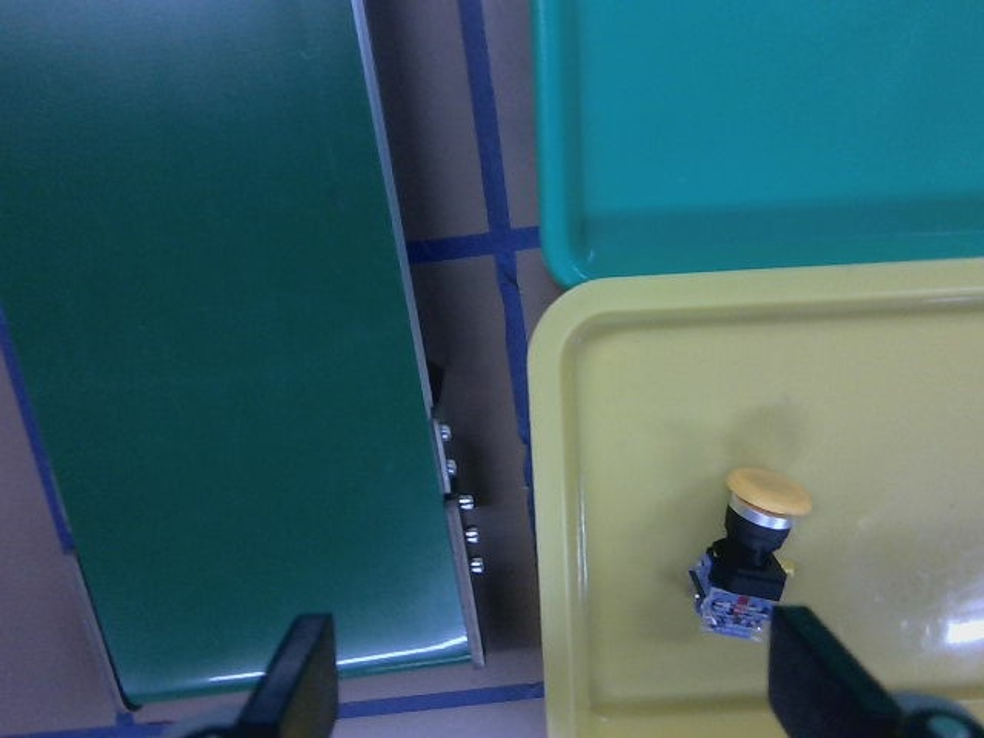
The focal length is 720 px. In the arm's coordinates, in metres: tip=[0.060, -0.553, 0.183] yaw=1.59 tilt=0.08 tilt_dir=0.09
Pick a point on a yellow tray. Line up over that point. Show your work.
Yellow tray: pixel (835, 377)
Going straight down, the gripper lands at: (517, 415)
Error right in the picture: about 0.150 m
Error up in the picture: about 0.016 m
Picture right, in the arm's axes = (cos(yaw), sin(yaw)) = (cos(1.59), sin(1.59)) = (-0.019, 1.000)
Picture up, in the arm's axes = (-sin(yaw), cos(yaw)) = (-1.000, -0.019)
Move = error right * picture right + error up * picture up = 0.150 * (-0.019, 1.000) + 0.016 * (-1.000, -0.019) = (-0.019, 0.150) m
New position = tip + move = (0.060, -0.553) + (-0.019, 0.150) = (0.041, -0.403) m
Distance to move = sqrt((-0.019)^2 + 0.150^2) = 0.151 m
Lined up already (within 0.02 m)? 0.151 >= 0.02, so no
